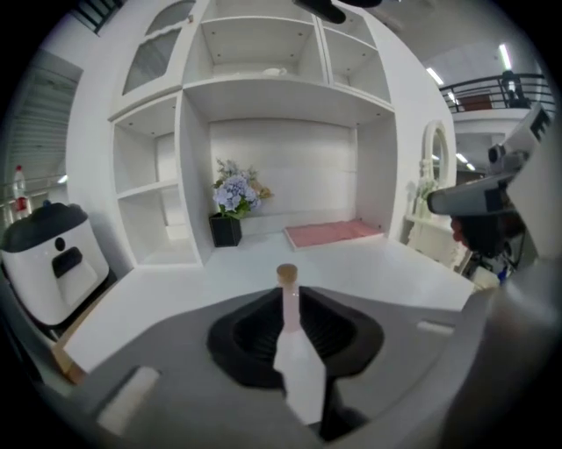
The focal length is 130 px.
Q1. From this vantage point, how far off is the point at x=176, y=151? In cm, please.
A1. Around 29 cm.

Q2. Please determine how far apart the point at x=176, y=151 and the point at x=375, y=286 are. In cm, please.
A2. Around 69 cm.

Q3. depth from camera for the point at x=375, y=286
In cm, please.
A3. Around 31 cm.

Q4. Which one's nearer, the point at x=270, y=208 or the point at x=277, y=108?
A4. The point at x=277, y=108.

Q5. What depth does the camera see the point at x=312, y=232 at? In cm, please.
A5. Around 63 cm.

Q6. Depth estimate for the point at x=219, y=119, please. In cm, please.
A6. Around 48 cm.

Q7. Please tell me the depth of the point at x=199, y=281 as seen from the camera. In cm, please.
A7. Around 35 cm.

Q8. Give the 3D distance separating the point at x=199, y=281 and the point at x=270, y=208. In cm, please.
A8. Around 45 cm.

